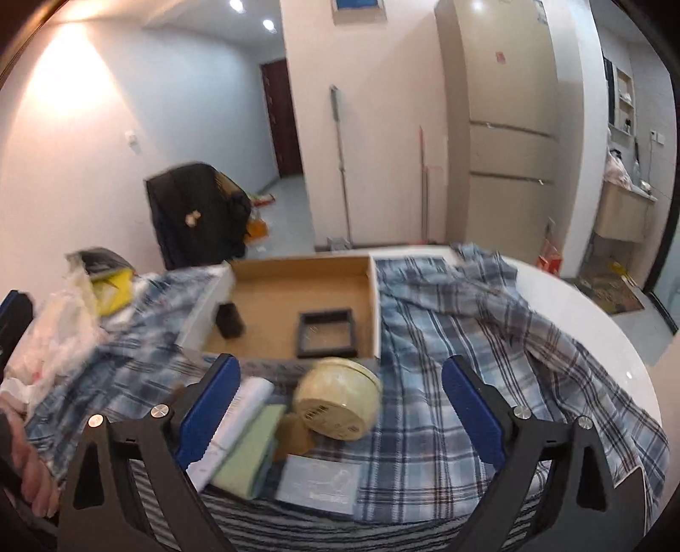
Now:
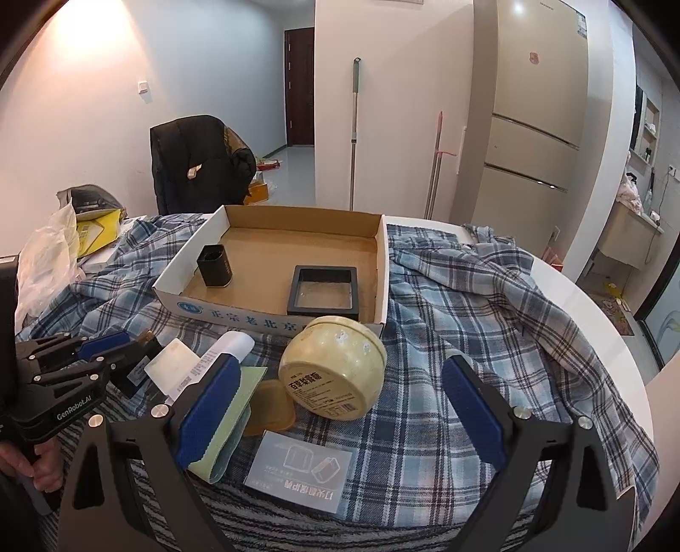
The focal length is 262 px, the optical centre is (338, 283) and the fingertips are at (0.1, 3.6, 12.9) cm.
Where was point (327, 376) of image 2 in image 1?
[332, 408]
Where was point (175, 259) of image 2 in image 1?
[193, 319]
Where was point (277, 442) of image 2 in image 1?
[300, 463]
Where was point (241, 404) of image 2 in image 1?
[266, 434]
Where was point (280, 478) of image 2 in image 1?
[305, 491]
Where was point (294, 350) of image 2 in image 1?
[304, 389]
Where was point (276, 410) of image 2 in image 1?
[296, 438]
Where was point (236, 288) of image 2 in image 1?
[249, 338]
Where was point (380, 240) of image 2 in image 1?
[371, 280]
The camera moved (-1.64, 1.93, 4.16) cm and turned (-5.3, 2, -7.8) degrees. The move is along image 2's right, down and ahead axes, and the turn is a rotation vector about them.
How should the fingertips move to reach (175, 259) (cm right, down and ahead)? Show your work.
Same point in image 1: (193, 319)
Lens distortion: too large to triangulate
Estimated depth ≈ 26.2 cm
Right of the camera ≈ -19.1 cm
Down from the camera ≈ -2.8 cm
Offset = (right, down, depth) - fingertips = (-19.1, -2.8, 26.2) - (0.1, 3.6, 12.9) = (-19.2, -6.4, 13.3) cm
Would the fingertips close on that exact spot? no
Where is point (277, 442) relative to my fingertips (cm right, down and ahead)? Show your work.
Same point in image 1: (300, 463)
Lens distortion: too large to triangulate
Estimated depth ≈ 15.3 cm
Right of the camera ≈ -4.2 cm
Down from the camera ≈ 11.0 cm
Offset = (right, down, depth) - fingertips = (-4.2, 11.0, 15.3) - (0.1, 3.6, 12.9) = (-4.3, 7.4, 2.4) cm
Would the fingertips close on that exact spot? no
